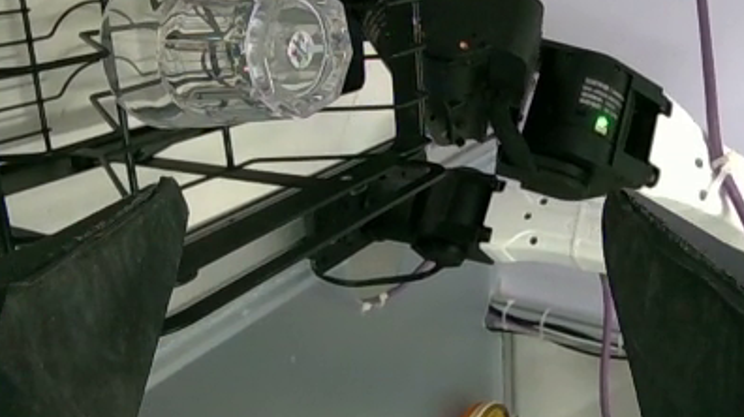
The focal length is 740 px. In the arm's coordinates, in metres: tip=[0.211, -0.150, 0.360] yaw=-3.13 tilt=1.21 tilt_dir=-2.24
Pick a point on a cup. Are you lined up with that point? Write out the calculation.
Cup: at (211, 46)
Going straight down, the gripper lands: left of the picture
Gap right in the picture ≈ 0.048 m
Gap up in the picture ≈ 0.032 m
Picture right, in the arm's axes = (cos(yaw), sin(yaw)) = (cos(-3.13), sin(-3.13)) = (-1.000, -0.012)
Picture up, in the arm's axes = (-sin(yaw), cos(yaw)) = (0.012, -1.000)
Move = gap right × picture right + gap up × picture up = 0.048 × (-1.000, -0.012) + 0.032 × (0.012, -1.000) = (-0.048, -0.033) m
Goal = tip + move = (0.211, -0.150) + (-0.048, -0.033) = (0.163, -0.183) m
Distance to move = √((-0.048)² + (-0.033)²) = 0.058 m
Lined up (within 0.02 m)? 0.058 ≥ 0.02, so no
